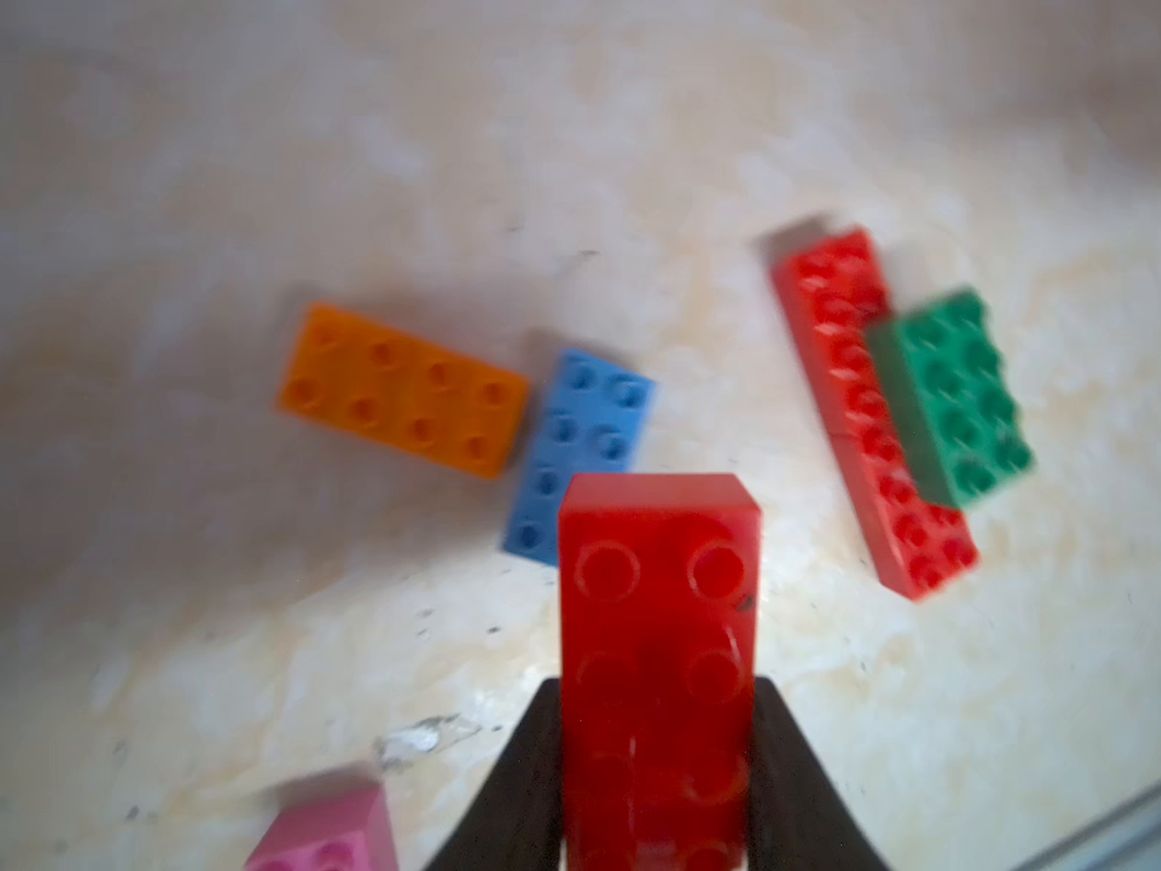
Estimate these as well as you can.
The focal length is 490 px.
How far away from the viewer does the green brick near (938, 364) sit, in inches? approx. 6.2 inches
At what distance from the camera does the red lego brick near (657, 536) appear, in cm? approx. 7.1 centimetres
